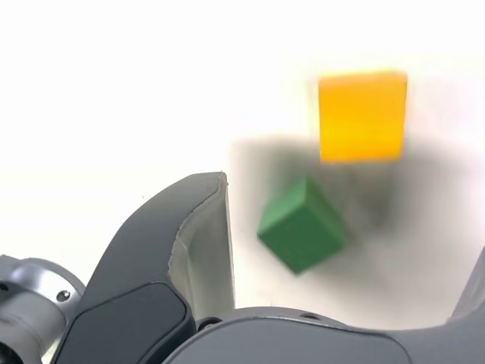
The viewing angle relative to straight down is 27 degrees.
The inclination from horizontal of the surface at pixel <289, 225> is 1 degree.
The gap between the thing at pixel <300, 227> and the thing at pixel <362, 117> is 2.6 centimetres.
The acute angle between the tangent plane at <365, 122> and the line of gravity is 89 degrees.
